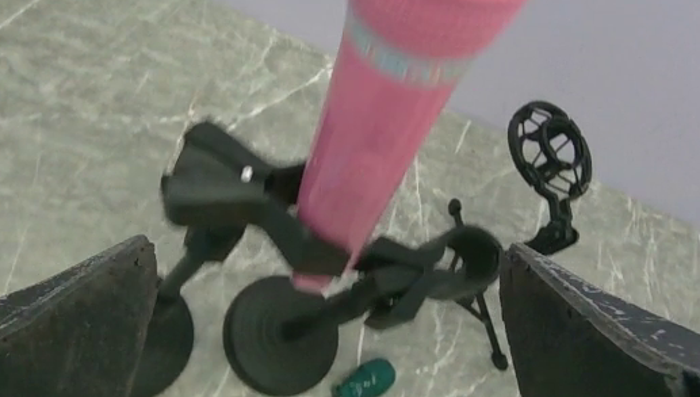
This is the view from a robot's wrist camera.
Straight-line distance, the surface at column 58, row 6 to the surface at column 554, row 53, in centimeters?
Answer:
52.8
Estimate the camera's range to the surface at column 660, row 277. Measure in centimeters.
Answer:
86.0
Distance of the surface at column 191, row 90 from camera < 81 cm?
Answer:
Yes.
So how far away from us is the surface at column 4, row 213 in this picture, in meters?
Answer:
0.470
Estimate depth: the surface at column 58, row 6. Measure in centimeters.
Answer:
55.6
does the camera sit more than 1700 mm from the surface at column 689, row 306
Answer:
No.
